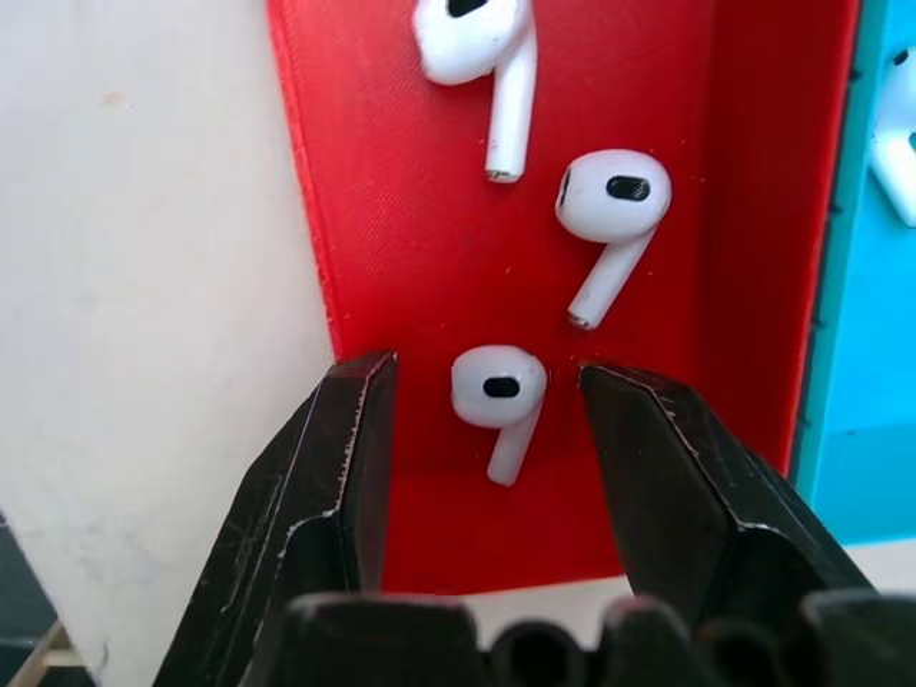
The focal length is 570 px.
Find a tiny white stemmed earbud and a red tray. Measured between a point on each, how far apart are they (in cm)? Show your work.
Tiny white stemmed earbud: at (497, 379), depth ~ 10.1 cm
Red tray: at (444, 261), depth ~ 10.1 cm
Gap in the image plane ~ 2.3 cm
Depth gap = 10.1 - 10.1 = 0.0 cm
Distance = sqrt(gap in the image plane**2 + depth gap**2) = sqrt(2.3**2 + 0.0**2) = 2.3 cm
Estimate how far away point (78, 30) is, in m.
0.09
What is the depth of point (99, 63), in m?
0.09
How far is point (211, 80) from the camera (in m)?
0.09
